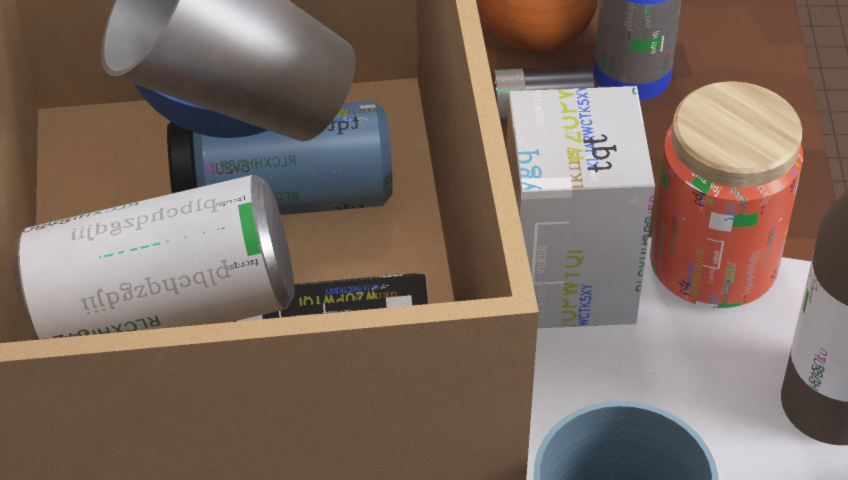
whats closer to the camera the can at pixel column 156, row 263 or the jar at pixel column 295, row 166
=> can
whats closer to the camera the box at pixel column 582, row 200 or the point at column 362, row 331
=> point at column 362, row 331
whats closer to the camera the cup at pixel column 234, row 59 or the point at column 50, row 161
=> cup at pixel column 234, row 59
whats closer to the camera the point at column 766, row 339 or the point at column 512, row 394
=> point at column 512, row 394
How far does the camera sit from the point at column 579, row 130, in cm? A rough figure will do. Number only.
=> 105
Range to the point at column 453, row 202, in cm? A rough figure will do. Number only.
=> 107
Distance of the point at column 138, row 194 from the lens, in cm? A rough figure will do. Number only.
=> 117
